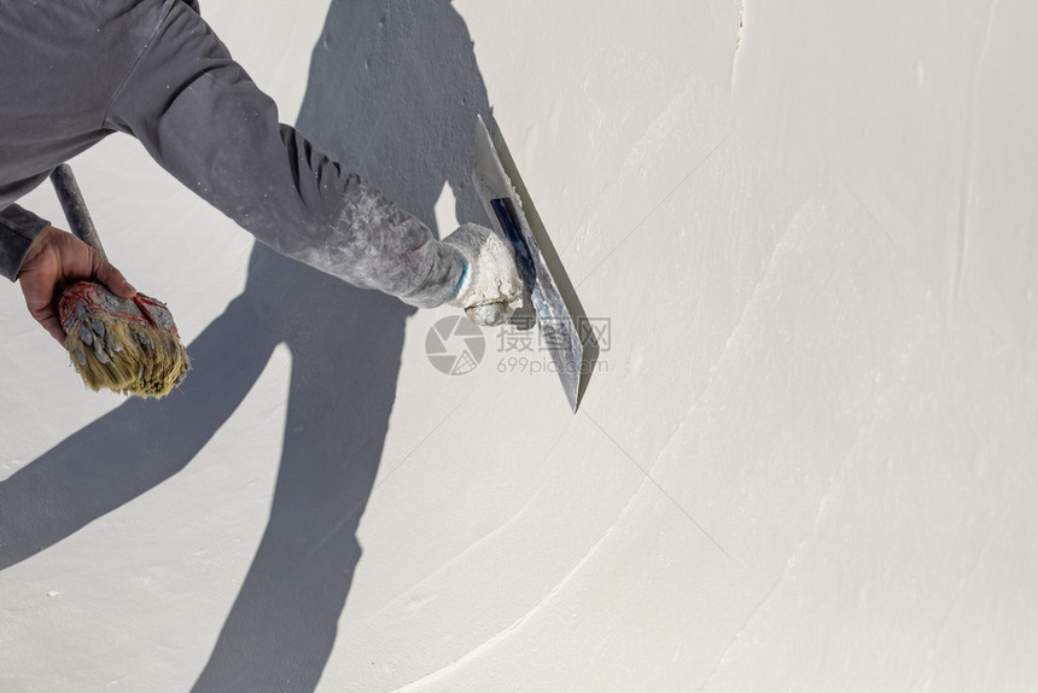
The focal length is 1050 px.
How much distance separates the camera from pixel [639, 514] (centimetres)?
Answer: It's roughly 120 centimetres from the lens.
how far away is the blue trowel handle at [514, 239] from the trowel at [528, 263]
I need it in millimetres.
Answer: It's about 35 millimetres.
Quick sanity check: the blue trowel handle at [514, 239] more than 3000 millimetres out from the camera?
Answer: no
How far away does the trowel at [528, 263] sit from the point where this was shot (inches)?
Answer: The depth is 51 inches.
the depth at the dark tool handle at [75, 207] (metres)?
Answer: Looks like 1.34 metres.
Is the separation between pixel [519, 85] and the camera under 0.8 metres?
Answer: no
